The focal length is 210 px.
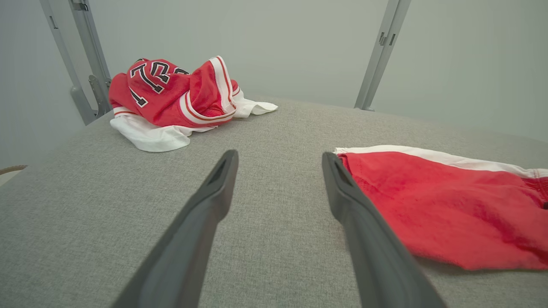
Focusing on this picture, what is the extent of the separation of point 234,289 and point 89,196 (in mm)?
179

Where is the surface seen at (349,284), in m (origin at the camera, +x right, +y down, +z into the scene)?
(0.063, 0.114, 0.171)

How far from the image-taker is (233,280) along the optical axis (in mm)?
168

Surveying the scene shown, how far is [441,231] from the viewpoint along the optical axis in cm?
19.0

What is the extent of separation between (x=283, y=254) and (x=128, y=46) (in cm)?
84.4

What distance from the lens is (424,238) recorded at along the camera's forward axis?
186 mm

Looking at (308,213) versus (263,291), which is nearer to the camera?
(263,291)

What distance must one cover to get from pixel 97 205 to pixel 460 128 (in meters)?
0.634

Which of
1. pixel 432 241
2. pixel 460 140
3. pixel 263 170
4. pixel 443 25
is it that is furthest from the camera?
pixel 443 25

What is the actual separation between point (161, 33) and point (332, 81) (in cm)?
58.5

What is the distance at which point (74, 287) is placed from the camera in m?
0.154

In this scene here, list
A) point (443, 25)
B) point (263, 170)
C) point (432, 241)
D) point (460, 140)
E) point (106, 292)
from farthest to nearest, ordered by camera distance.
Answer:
1. point (443, 25)
2. point (460, 140)
3. point (263, 170)
4. point (432, 241)
5. point (106, 292)

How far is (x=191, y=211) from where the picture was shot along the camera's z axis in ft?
0.231

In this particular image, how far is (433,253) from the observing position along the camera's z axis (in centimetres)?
17.4

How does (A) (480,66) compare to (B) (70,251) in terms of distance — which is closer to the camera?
(B) (70,251)

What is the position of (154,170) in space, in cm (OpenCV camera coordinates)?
(-13.9, 2.8, 24.6)

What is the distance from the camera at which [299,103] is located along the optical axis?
17.72 inches

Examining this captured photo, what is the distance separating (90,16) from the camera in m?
0.653

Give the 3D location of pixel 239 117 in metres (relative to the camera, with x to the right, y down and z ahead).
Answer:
(-0.055, -0.050, 0.346)

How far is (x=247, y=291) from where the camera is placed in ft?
0.537

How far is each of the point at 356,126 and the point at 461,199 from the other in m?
0.194

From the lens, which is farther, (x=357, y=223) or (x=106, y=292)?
(x=106, y=292)

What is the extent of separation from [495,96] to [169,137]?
1042 millimetres
